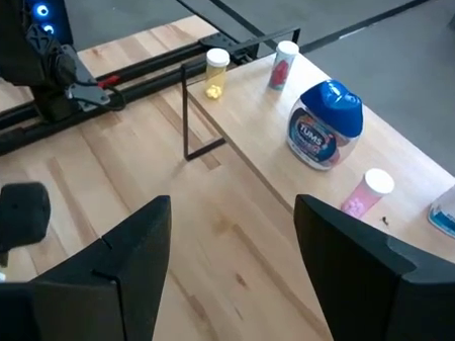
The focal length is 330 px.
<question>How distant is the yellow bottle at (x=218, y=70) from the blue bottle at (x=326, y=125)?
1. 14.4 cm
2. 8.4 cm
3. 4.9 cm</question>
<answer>1</answer>
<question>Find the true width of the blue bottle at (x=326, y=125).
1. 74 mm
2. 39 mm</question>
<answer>1</answer>
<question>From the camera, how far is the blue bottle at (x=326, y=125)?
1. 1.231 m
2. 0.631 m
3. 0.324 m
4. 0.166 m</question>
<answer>3</answer>
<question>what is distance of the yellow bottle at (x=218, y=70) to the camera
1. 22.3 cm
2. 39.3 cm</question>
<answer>2</answer>
